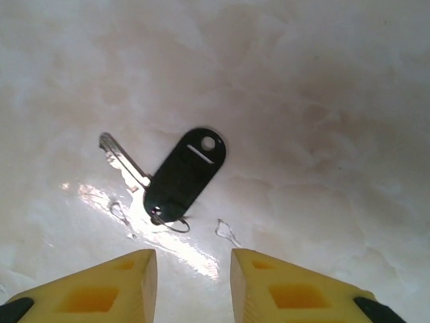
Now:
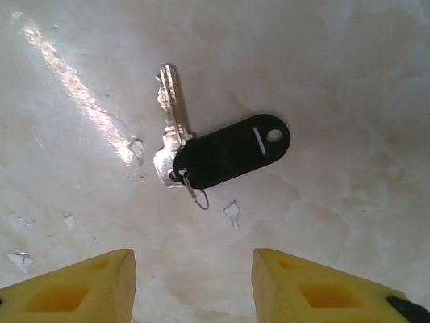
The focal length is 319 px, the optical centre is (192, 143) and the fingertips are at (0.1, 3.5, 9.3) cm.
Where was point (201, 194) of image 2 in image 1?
[183, 225]
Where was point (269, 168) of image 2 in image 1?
[224, 173]
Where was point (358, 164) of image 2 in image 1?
[296, 128]
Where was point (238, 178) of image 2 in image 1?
[203, 193]
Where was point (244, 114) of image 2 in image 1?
[175, 140]
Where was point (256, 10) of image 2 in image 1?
[137, 66]
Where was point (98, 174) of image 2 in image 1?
[100, 250]
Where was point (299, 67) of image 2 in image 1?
[190, 83]
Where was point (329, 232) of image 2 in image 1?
[327, 207]
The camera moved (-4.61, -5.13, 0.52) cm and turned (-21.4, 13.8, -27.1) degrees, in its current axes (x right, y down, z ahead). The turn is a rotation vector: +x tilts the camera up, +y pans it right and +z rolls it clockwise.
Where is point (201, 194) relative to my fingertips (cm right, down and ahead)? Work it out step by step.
In image 1: (183, 225)
Lens distortion: small
With the camera's turn undone = (183, 225) rotated by (21.4, -13.8, 27.1) degrees = (97, 77)
Parallax in y = 77 − 194 = -117 px
Pixels from centre = 77 − 143 = -66 px
Depth = (focal length × move down − pixels from centre × move ahead) / parallax = (319 × (-5.13) − (-66) × 0.52) / (-117) = (-1636.47 − (-34.32)) / (-117) = -1602.15 / (-117) = 13.7 cm
Right of the camera = (x − centre x) × depth / focal length = (201 − 192) × 13.7 / 319 = 0.4 cm
Down from the camera = (y − centre y) × depth / focal length = (194 − 143) × 13.7 / 319 = 2.2 cm
From the fingertips = (right, down, depth) − fingertips = (0.4, 2.2, 13.7) − (0.1, 3.5, 9.3) = (0.3, -1.3, 4.4) cm
Between the fingers? no
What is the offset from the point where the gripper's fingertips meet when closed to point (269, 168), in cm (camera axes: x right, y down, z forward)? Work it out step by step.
In image 1: (224, 173)
Lens distortion: small
With the camera's turn undone = (224, 173) rotated by (21.4, -13.8, 27.1) degrees = (160, 48)
Parallax in y = 48 − 168 = -120 px
Pixels from centre = 48 − 143 = -95 px
Depth = (focal length × move down − pixels from centre × move ahead) / parallax = (319 × (-5.13) − (-95) × 0.52) / (-120) = (-1636.47 − (-49.4)) / (-120) = -1587.07 / (-120) = 13.2 cm
Right of the camera = (x − centre x) × depth / focal length = (269 − 192) × 13.2 / 319 = 3.2 cm
Down from the camera = (y − centre y) × depth / focal length = (168 − 143) × 13.2 / 319 = 1.0 cm
From the fingertips = (right, down, depth) − fingertips = (3.2, 1.0, 13.2) − (0.1, 3.5, 9.3) = (3.1, -2.5, 3.9) cm
Between the fingers? no
